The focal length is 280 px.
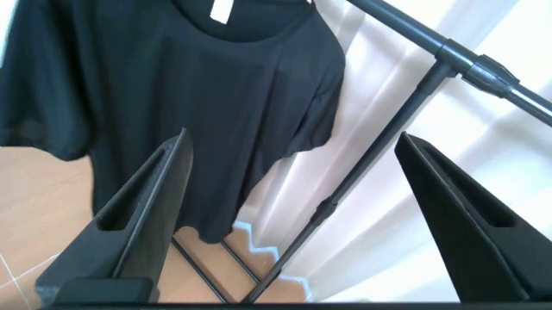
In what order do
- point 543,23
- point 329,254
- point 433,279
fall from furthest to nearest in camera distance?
1. point 329,254
2. point 433,279
3. point 543,23

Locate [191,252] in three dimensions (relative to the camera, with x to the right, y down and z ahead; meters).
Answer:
(-0.367, 0.444, 1.241)

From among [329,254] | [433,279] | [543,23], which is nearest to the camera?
[543,23]

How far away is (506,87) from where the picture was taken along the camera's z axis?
375mm

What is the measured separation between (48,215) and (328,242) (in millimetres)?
1159

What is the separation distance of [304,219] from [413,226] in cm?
45.1

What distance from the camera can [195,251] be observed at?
1.25m

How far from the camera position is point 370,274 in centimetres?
100.6

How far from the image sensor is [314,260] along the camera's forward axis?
1.23m

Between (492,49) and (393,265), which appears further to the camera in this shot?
(393,265)

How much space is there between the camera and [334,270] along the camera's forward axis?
116.3 centimetres

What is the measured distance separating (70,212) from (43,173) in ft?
0.80

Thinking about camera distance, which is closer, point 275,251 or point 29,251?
point 29,251

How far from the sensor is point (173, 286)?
113.8 cm

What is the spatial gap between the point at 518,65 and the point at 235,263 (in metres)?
1.20

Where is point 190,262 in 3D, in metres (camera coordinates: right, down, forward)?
(-0.361, 0.474, 1.207)

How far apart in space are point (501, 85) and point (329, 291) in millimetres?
1150

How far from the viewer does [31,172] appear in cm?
123.6

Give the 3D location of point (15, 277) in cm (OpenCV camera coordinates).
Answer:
(-92.7, 44.9, 99.1)

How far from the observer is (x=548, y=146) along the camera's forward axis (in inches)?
19.51

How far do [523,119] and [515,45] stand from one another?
0.446 ft

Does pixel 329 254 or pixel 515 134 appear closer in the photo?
pixel 515 134

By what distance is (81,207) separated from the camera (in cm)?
121.4
